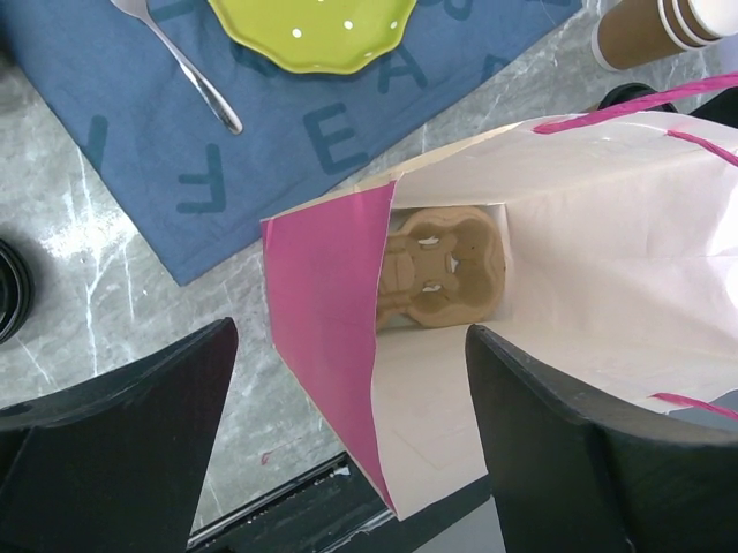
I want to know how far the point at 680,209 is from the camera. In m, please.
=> 0.249 metres
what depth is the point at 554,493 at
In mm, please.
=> 79 millimetres
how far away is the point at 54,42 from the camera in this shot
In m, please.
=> 0.322 metres
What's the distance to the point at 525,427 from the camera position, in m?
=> 0.094 metres
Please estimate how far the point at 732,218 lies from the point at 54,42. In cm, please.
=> 44.5 centimetres
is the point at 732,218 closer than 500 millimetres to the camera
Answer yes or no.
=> yes
